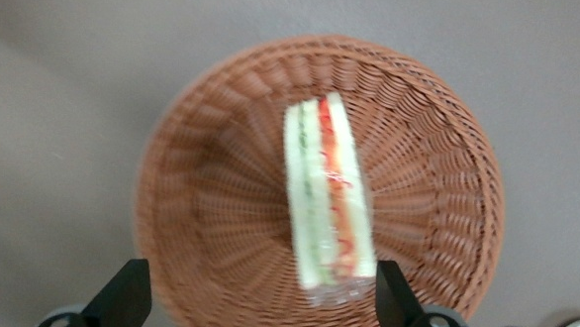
> Need to know: does aligning with the sandwich require a leftward move of the jaws?
nope
> What is the remaining forward travel for the fingers to reach the sandwich (millimetres)?
92
